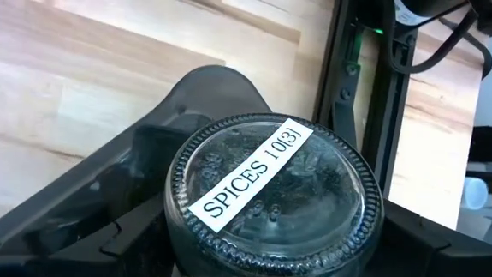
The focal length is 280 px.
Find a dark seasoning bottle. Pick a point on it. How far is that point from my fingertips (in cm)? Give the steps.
Where the fingertips would meet: at (266, 200), depth: about 10.9 cm
Dark seasoning bottle: at (284, 259), depth: about 6.4 cm
Forward = object depth - fingertip depth = 6.4 - 10.9 = -4.5 cm
Right of the fingertips: about 0.0 cm
Down from the fingertips: about 0.6 cm
Straight-line distance = sqrt(forward^2 + right^2 + down^2) = sqrt((-4.5)^2 + 0.0^2 + 0.6^2) = 4.5 cm
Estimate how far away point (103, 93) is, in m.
0.195
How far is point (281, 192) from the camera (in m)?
0.075
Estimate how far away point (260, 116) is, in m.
0.094
